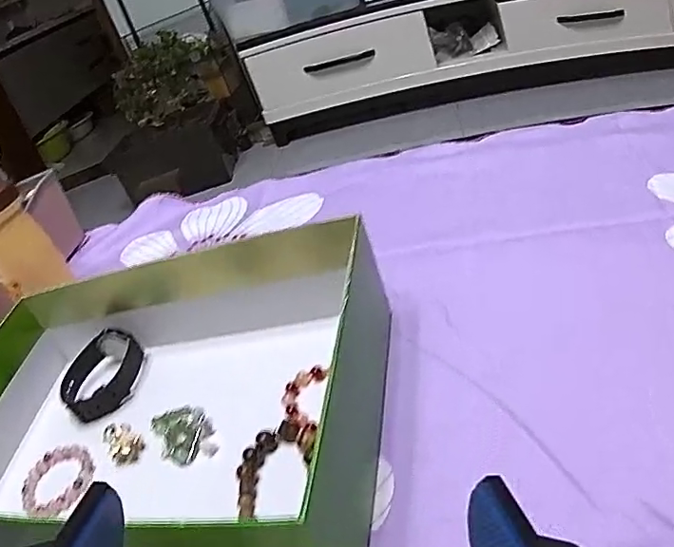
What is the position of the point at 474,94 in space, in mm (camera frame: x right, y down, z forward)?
(461, -604, 1860)

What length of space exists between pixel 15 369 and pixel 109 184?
2169 millimetres

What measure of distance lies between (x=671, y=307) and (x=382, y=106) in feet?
5.604

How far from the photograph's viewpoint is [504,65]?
1.760 meters

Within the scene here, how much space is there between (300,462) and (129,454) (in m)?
0.114

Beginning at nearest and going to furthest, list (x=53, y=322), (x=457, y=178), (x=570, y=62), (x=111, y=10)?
(x=53, y=322), (x=457, y=178), (x=570, y=62), (x=111, y=10)

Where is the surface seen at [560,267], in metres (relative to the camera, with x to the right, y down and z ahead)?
(0.146, -0.006, 0.365)

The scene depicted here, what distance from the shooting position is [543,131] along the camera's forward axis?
1.767 feet

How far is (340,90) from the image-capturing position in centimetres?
186.2

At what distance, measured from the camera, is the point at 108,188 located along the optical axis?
7.620ft

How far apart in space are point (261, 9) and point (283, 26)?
0.091m

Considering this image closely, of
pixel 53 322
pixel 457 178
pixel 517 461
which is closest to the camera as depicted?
pixel 517 461

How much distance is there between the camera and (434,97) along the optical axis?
6.164 ft

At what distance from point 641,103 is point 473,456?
1656 mm

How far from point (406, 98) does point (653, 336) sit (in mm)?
1711

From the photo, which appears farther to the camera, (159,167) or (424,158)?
(159,167)

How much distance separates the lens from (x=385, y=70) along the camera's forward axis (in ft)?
5.935

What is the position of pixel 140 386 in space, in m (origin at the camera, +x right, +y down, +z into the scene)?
(-0.138, 0.078, 0.390)

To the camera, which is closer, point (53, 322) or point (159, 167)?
point (53, 322)

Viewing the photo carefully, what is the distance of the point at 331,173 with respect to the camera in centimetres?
59.2

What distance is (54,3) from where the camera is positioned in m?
3.506

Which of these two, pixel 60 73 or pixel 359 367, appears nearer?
pixel 359 367

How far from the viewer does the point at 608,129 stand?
1.660 feet
